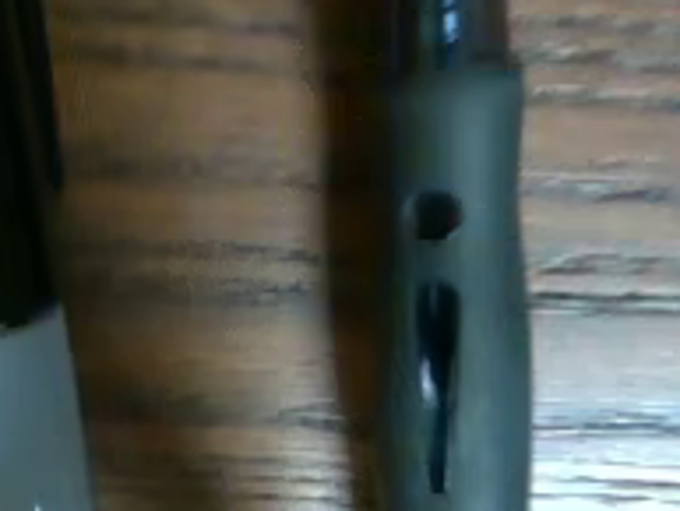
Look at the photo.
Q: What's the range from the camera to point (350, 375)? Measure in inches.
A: I'd estimate 3.9 in.
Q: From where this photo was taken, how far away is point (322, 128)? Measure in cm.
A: It's 9.4 cm away.
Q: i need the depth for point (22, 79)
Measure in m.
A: Roughly 0.081 m from the viewpoint.
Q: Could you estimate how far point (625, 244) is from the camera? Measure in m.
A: Around 0.102 m.
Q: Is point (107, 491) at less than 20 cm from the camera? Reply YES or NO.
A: YES
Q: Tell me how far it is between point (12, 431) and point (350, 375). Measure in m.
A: roughly 0.030 m
